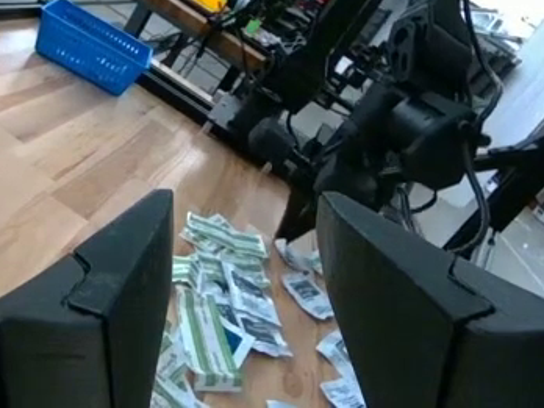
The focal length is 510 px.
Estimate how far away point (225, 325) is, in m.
0.380
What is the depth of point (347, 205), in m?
0.096
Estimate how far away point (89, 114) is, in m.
0.581
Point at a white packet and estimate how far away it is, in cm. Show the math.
Location: (310, 296)
Edge pixels: (290, 273), (327, 318)
Size in pixels = √((327 - 290)² + (318 - 273)²) = 58 px
Actual size ≈ 5.3 cm
Depth = focal length · actual size / size in pixels = 510 · 5.3 / 58 = 46.6 cm
